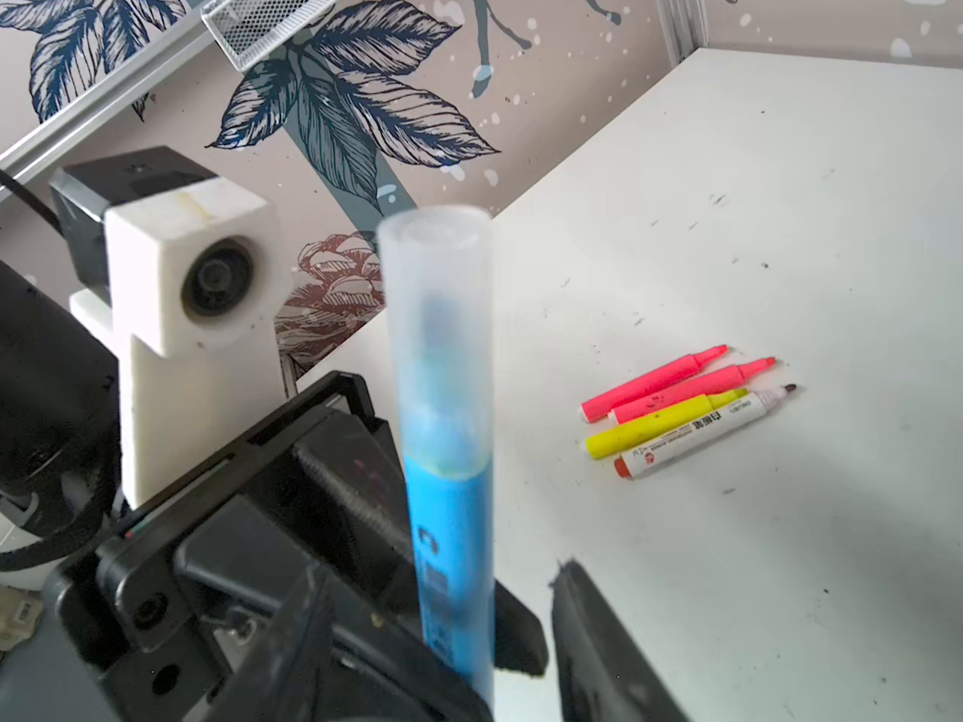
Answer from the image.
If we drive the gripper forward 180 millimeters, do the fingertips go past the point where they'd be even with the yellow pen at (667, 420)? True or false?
False
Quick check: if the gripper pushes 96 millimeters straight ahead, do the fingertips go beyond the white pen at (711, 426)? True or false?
False
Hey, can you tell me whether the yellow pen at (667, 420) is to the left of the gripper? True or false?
False
